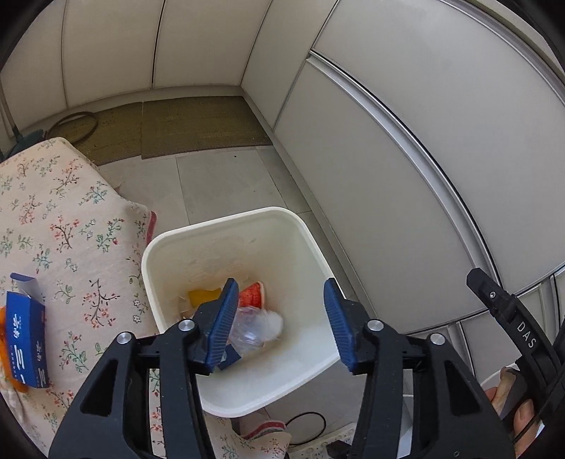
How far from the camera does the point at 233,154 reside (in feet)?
2.353

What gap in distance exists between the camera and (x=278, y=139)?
697 millimetres

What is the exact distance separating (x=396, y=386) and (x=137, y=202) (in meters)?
0.650

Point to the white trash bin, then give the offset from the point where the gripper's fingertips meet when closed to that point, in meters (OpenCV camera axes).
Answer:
(311, 244), offset (0.041, -0.016, 0.176)

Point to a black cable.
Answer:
(307, 427)

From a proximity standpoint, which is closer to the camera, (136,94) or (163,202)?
(163,202)

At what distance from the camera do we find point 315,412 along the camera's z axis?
399 mm

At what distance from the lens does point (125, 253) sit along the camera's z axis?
212 mm

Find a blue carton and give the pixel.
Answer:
(27,341)

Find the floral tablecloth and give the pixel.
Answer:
(71, 226)

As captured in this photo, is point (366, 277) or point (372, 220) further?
point (366, 277)

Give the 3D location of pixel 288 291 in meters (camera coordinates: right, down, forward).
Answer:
(0.011, 0.110, 0.388)

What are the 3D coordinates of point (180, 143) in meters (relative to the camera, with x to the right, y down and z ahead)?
(-0.354, -0.304, 0.661)

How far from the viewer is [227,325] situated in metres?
0.089

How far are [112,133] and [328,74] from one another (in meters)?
0.765

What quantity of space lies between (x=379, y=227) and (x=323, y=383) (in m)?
0.412

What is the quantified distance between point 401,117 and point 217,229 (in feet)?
1.251

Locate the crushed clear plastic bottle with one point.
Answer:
(251,330)

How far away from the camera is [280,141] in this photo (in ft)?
2.264

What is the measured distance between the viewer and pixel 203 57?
0.634 m

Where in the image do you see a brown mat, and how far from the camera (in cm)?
[198, 127], 72.5 cm

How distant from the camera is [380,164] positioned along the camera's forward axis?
40.2 cm

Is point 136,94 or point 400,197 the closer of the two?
point 400,197
